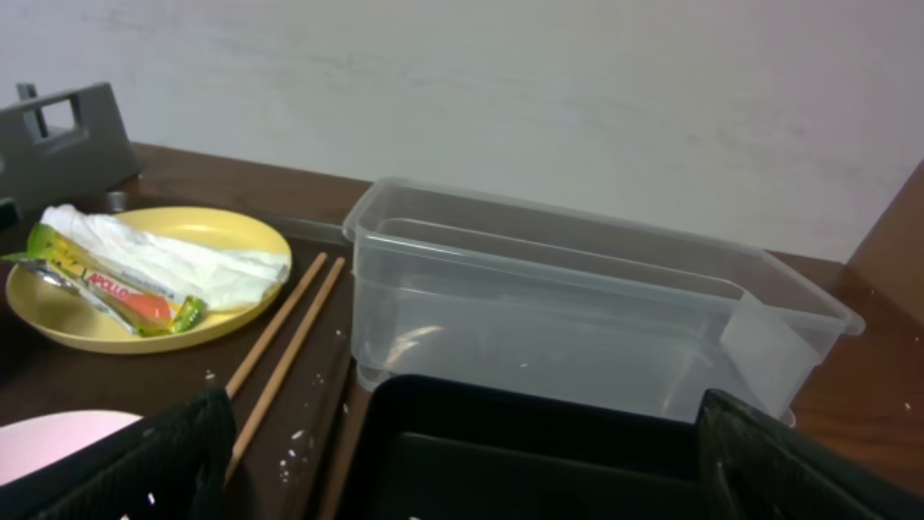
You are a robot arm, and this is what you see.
Question: From the tips of the fingers, how far forward along the approach axis is the plate at [58, 296], in cm? Round it.
Answer: 22

Question: Is the target, the plate at [58, 296], left or right of where the fingers are?
Answer: left

